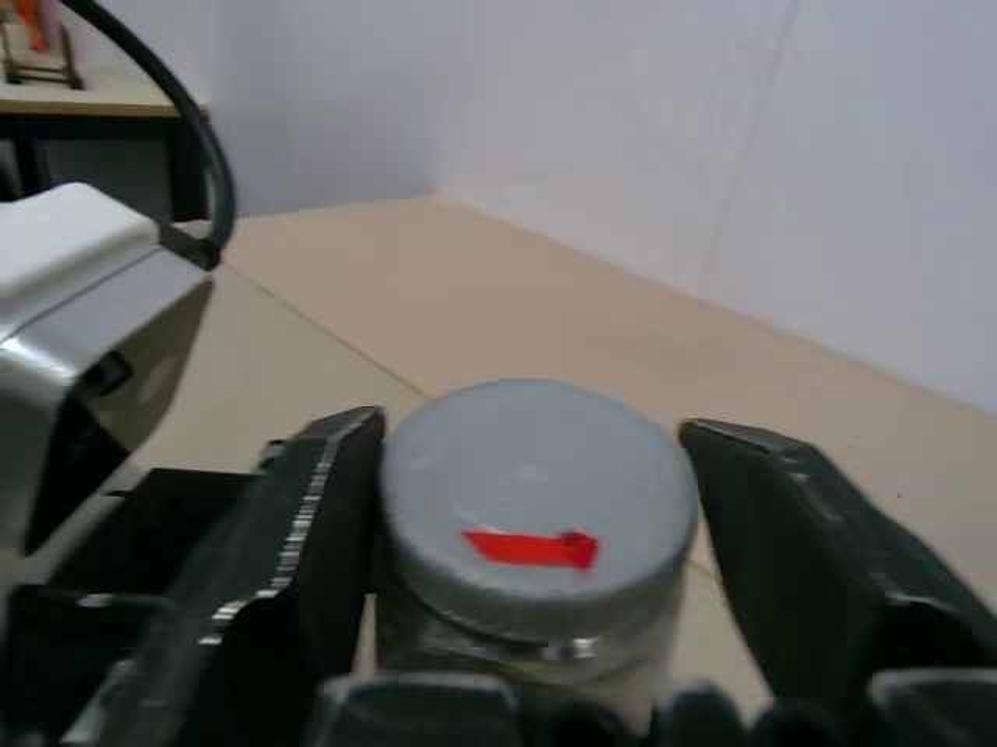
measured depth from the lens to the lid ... 8.3 centimeters
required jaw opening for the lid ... 4.1 centimeters
